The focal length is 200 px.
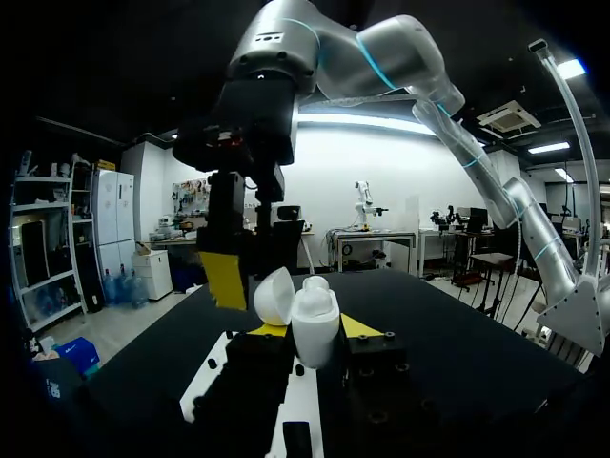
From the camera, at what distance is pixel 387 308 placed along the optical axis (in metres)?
0.406

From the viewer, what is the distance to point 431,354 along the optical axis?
0.756 feet

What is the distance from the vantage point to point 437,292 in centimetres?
45.7

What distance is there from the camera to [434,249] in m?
3.244

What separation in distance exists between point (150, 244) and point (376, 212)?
3520 mm

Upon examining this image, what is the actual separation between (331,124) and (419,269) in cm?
275.4

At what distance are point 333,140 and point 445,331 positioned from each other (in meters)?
3.269

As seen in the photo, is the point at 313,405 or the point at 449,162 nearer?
the point at 313,405

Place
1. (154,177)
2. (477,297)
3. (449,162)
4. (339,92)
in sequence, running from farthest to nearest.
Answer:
(449,162) > (154,177) > (477,297) > (339,92)

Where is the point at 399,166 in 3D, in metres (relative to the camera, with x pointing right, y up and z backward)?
(1.382, 1.263, -3.090)

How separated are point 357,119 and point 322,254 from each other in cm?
215.9

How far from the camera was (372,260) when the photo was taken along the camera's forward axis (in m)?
3.135

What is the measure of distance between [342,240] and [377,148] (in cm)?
189.5

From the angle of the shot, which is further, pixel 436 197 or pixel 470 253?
pixel 436 197

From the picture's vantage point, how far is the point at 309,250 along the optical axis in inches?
122.78

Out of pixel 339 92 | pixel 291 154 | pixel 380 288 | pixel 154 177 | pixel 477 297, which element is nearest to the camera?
pixel 291 154

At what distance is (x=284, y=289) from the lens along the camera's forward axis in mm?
108

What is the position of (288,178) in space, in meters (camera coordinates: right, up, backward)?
(-0.481, 0.959, -3.023)

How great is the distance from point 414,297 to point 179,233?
3263 millimetres

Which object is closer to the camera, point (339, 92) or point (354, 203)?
point (339, 92)

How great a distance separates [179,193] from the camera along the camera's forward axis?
114.70 inches

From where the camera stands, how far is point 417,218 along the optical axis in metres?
2.620

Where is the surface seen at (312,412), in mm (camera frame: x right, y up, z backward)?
(-7, -176, -150)
